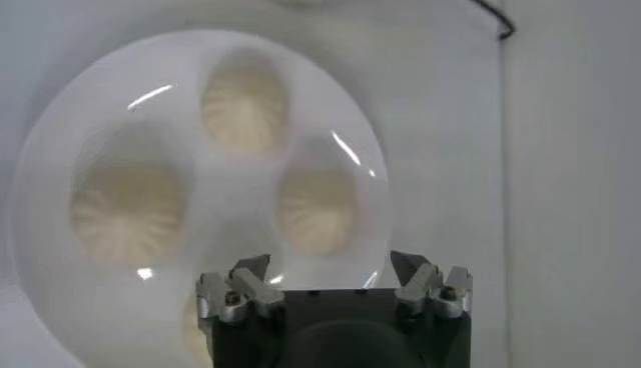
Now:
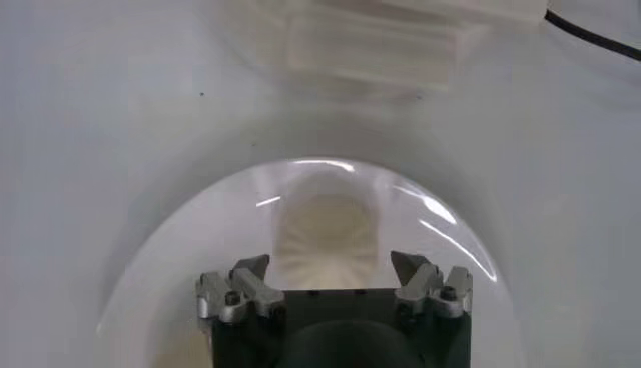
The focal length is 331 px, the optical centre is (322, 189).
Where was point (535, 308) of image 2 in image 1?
[406, 191]
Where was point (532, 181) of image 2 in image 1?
[414, 96]
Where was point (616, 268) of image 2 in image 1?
[465, 170]
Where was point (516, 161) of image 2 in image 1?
[403, 79]
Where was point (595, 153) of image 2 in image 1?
[460, 84]
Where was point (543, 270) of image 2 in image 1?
[415, 164]
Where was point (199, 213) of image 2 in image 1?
[132, 62]
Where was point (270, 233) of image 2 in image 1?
[197, 96]
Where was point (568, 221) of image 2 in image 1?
[436, 131]
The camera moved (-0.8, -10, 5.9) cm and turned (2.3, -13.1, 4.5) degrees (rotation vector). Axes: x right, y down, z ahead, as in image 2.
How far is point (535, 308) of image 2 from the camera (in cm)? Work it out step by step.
Same point in image 1: (406, 191)
Lens distortion: small
Without the rotation = (406, 191) rotated by (-2.3, 13.1, -4.5) degrees = (494, 195)
Shift in y = 195 - 308 = -113 px
Pixels from centre = 195 - 189 = 6 px
Depth = (focal length · move down - pixels from centre · move ahead) / shift = (331 · (-10) - 6 · 5.9) / (-113) = (-3310 - 35.4) / (-113) = -3345.4 / (-113) = 29.6 cm
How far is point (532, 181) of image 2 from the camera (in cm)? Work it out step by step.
Same point in image 1: (414, 96)
Lens distortion: small
Without the rotation = (414, 96) rotated by (-2.3, 13.1, -4.5) degrees = (493, 92)
Shift in y = 92 - 181 = -89 px
Pixels from centre = 92 - 189 = -97 px
Depth = (focal length · move down - pixels from centre · move ahead) / shift = (331 · (-10) - (-97) · 5.9) / (-89) = (-3310 - (-572.3)) / (-89) = -2737.7 / (-89) = 30.8 cm
